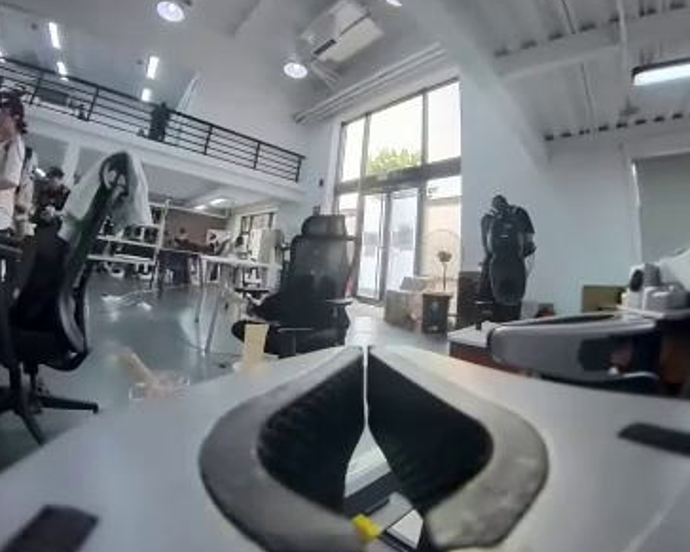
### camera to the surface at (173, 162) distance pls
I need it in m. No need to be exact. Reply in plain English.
Roughly 4.8 m.

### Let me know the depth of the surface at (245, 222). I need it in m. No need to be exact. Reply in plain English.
6.8 m, roughly.

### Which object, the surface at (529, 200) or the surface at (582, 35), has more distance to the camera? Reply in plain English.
The surface at (529, 200) is the farther one.

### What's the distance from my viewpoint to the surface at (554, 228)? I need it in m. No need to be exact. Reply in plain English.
Estimated at 3.1 m.

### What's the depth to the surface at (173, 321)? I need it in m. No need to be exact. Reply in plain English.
Looks like 2.9 m.

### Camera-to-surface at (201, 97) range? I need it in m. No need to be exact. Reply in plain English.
It's about 5.1 m away.

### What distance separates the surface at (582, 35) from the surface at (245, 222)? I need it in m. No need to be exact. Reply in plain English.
The distance is about 7.1 m.

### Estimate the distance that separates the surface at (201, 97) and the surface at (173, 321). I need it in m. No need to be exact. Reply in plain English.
roughly 5.0 m

